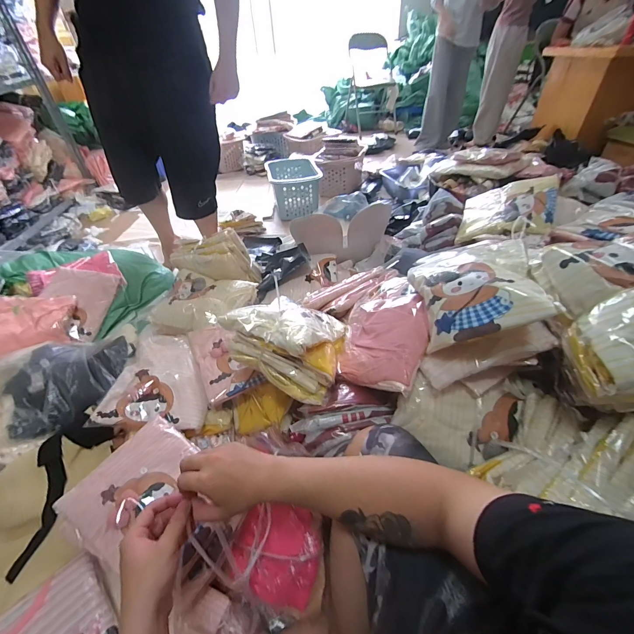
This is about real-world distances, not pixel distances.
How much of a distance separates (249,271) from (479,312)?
2.785 ft

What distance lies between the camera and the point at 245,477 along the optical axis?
417mm

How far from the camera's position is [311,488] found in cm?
40.7

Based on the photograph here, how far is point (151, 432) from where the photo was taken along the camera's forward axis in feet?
2.06

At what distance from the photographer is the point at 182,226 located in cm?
188.1

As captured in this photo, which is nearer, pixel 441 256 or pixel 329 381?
pixel 329 381

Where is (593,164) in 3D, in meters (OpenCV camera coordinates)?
(1.434, -0.794, 1.599)

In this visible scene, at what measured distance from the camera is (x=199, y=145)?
1146mm

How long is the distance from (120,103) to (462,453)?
4.611ft

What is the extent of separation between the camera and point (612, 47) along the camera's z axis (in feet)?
5.69

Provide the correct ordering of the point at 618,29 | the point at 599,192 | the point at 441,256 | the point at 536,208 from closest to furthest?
the point at 441,256, the point at 536,208, the point at 599,192, the point at 618,29

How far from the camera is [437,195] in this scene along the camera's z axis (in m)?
1.05

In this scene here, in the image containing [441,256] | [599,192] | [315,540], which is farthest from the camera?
[599,192]

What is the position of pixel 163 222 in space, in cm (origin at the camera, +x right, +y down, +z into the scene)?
(-70.6, -43.6, 141.8)

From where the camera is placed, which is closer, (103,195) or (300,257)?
(300,257)

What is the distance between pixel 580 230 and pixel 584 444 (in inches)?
23.91

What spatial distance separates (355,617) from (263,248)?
1.40 meters

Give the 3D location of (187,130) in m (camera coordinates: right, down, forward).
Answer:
(-0.469, -0.676, 1.114)

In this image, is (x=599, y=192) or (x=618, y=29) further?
(x=618, y=29)

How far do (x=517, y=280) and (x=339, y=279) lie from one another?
2.420ft

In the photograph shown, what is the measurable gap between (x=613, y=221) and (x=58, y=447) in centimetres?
149.6

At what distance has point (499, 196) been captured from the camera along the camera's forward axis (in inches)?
37.89

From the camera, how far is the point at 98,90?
1001 mm
